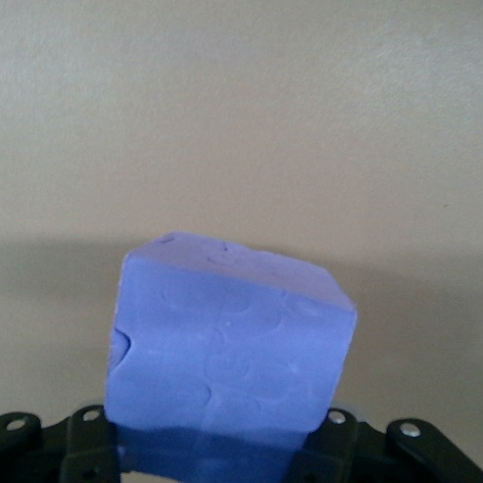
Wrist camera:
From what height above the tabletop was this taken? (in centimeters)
The camera is 19.3 cm above the tabletop.
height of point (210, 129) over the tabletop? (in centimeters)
Measured up from the tabletop, point (210, 129) is at 0.0 cm.
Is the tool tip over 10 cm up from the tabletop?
no
